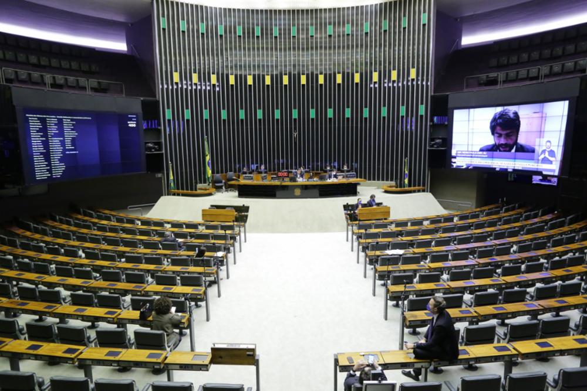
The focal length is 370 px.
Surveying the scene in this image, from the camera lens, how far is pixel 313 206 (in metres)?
14.9

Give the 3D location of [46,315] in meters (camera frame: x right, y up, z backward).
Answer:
(-4.07, -1.98, -6.09)

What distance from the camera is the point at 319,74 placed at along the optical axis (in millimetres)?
20812

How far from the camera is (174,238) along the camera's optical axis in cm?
999

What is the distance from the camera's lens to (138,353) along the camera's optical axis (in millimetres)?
4773

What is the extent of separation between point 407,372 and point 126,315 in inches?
172

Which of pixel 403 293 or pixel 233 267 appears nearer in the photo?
pixel 403 293

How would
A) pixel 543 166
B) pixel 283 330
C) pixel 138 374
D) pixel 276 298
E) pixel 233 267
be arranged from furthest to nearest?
pixel 543 166 > pixel 233 267 > pixel 276 298 > pixel 283 330 > pixel 138 374

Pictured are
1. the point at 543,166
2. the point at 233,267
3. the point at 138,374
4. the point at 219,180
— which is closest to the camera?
the point at 138,374

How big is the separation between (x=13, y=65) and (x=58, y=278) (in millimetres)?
13550

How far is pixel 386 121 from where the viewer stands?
66.7 feet

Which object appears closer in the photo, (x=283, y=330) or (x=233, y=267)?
(x=283, y=330)

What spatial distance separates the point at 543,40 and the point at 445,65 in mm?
4476

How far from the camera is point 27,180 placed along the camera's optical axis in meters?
12.8

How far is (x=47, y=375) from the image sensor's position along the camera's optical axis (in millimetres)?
5309

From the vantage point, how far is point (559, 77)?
48.0 feet

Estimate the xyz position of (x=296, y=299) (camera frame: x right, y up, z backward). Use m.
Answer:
(0.06, -2.22, -7.89)

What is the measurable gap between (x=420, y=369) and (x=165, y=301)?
12.4 feet

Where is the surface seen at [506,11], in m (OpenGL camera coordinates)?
(10.89, 9.40, -18.84)

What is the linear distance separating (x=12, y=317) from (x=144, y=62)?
16251mm

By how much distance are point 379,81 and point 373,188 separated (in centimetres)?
597

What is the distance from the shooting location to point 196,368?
443cm

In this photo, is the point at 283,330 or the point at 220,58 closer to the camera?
the point at 283,330
